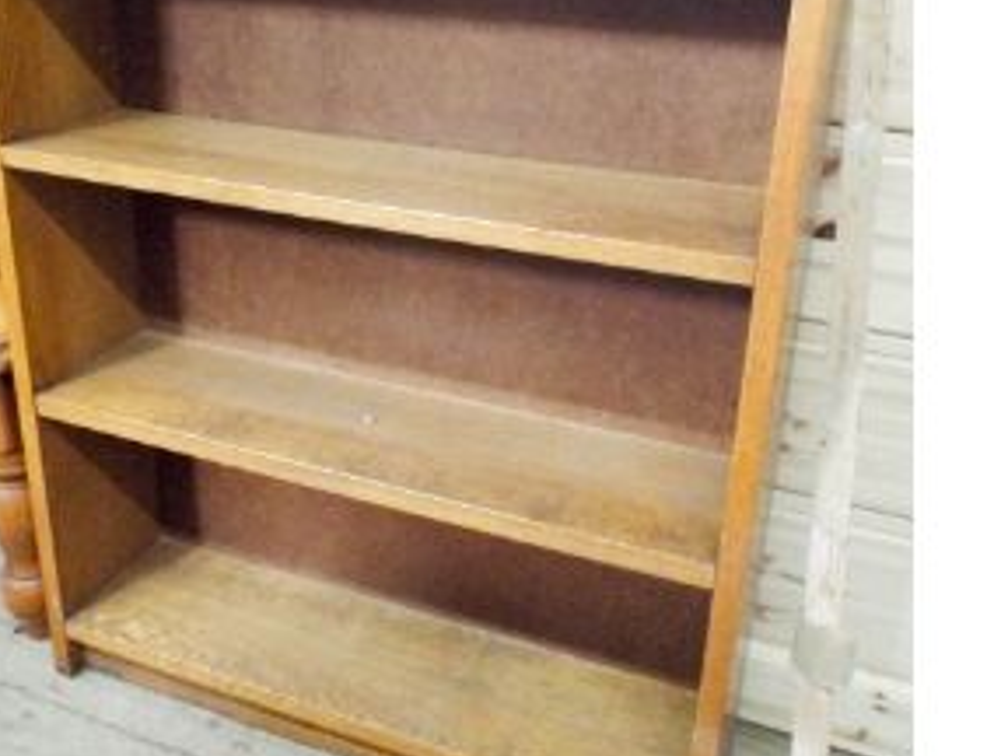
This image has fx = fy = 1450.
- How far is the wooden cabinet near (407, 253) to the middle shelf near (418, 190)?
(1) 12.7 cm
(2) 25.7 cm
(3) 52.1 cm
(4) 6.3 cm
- (2)
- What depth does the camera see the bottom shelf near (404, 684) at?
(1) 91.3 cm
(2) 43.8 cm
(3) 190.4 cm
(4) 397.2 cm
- (3)
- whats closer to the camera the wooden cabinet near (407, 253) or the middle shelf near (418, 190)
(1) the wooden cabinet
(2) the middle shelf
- (2)
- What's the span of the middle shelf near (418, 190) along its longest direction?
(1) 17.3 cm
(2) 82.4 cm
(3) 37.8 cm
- (2)
